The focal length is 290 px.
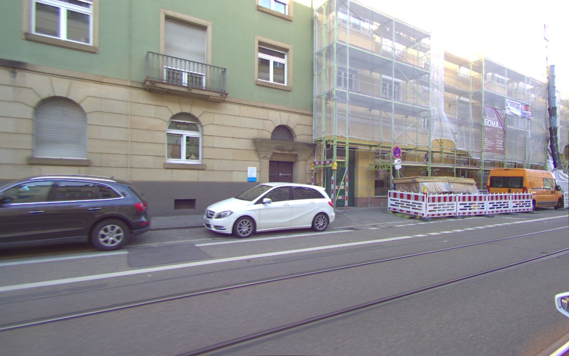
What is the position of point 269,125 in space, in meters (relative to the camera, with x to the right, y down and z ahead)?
(-0.78, -2.39, 13.22)

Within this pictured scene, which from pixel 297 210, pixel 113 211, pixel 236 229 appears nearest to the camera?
pixel 113 211

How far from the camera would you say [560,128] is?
2748 centimetres

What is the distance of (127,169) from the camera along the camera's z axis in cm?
1033

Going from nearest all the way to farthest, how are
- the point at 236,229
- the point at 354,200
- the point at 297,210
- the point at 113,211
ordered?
the point at 113,211, the point at 236,229, the point at 297,210, the point at 354,200

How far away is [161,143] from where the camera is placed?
35.8 feet

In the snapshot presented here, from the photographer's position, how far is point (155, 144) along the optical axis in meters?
10.8

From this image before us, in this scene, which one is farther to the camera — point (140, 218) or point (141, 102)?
point (141, 102)

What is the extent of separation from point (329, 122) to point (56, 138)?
1124cm

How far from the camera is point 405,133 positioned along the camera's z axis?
18139 mm

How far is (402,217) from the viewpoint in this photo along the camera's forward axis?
1273 cm

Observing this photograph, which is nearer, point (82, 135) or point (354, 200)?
point (82, 135)

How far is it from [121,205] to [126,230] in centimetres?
60

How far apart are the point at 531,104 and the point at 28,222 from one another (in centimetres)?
3092

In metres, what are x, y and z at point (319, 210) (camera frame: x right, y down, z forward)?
(1.11, 0.98, 9.73)

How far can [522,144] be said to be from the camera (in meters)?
22.3

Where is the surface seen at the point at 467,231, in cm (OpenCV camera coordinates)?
(567, 153, 914)

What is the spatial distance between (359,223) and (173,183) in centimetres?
717

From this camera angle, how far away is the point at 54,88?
365 inches

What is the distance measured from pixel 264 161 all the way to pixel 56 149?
7.43 meters

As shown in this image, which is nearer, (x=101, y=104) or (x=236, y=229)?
(x=236, y=229)

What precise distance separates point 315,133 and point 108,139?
8775 mm

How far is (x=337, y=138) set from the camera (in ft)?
47.0
